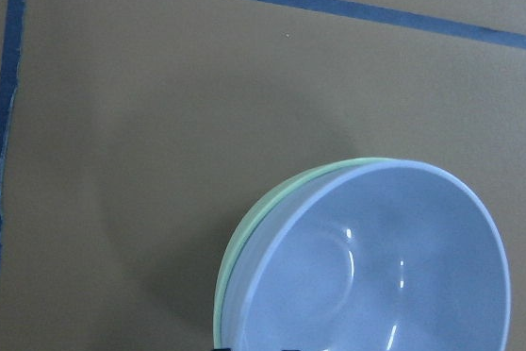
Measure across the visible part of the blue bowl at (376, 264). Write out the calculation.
Real size ~ 14.4 cm
Edge pixels: (236, 261), (506, 261)
Size in the image = 506 - 236 = 270 px
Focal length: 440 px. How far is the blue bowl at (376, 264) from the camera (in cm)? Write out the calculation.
Distance from the camera = focal length * real size / size in the image = 440 * 14.4 / 270 = 23.5 cm
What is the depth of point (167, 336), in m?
0.256
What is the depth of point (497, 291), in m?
0.226
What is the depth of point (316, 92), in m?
0.271
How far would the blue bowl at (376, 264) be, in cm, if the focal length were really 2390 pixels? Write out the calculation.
Distance from the camera = focal length * real size / size in the image = 2390 * 14.4 / 270 = 127.5 cm
